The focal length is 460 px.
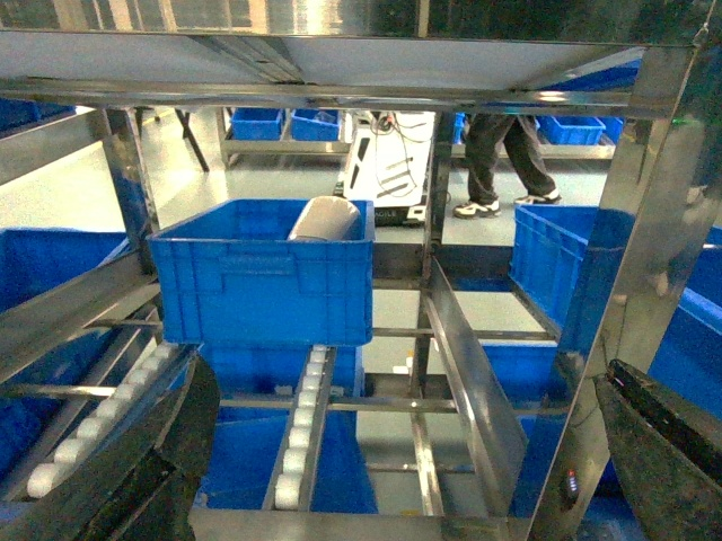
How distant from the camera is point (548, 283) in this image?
82.1 cm

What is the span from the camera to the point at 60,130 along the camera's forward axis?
80.0cm

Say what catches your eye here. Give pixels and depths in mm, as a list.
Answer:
- white roller rail (302,418): 531 mm

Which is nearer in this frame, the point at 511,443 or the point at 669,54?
the point at 669,54

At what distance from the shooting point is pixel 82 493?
69 millimetres

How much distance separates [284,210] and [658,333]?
85.6 centimetres

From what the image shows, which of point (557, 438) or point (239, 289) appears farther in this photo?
point (239, 289)

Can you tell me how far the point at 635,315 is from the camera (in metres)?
0.238

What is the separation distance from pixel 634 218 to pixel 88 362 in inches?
39.33

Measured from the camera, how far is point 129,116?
0.892m

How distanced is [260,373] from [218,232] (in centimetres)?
46.5

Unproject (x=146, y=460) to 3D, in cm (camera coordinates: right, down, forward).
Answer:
(-3.7, 3.0, 7.6)

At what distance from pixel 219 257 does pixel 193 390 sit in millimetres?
572

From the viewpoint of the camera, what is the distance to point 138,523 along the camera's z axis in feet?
0.246

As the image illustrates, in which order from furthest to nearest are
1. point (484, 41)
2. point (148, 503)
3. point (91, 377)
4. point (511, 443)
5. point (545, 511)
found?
point (91, 377) → point (511, 443) → point (545, 511) → point (484, 41) → point (148, 503)

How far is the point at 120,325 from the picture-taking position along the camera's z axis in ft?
2.802

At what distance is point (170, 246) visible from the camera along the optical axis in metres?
0.630

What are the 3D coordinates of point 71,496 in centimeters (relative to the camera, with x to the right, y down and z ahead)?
(-4.4, 3.3, 6.8)
